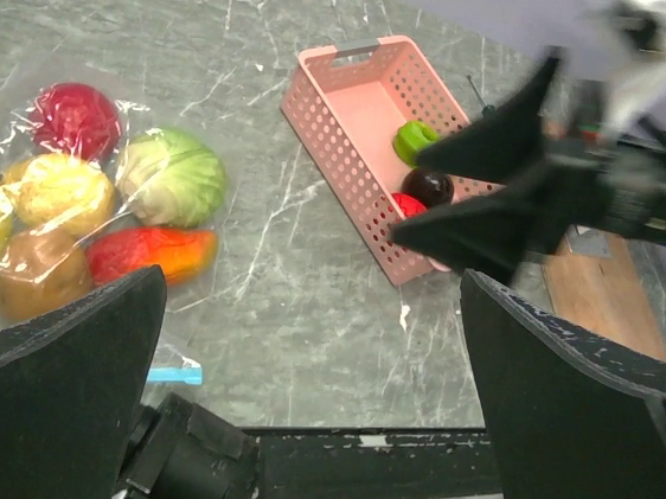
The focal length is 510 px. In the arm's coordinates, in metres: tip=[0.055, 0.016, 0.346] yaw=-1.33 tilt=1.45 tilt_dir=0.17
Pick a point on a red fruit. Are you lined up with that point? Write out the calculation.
Red fruit: at (74, 114)
Going straight down, the gripper lands at: (117, 432)
Gap right in the image ≈ -0.097 m
Gap up in the image ≈ 0.231 m
Image right, in the arm's axes = (cos(yaw), sin(yaw)) = (cos(-1.33), sin(-1.33)) = (0.238, -0.971)
Image up, in the arm's axes = (-sin(yaw), cos(yaw)) = (0.971, 0.238)
Move = gap right × image right + gap up × image up = -0.097 × (0.238, -0.971) + 0.231 × (0.971, 0.238) = (0.201, 0.149) m
Goal = tip + move = (0.055, 0.016) + (0.201, 0.149) = (0.256, 0.165) m
Length of the move = √(0.201² + 0.149²) = 0.250 m
Lined up (within 0.02 m)? 0.250 ≥ 0.02, so no
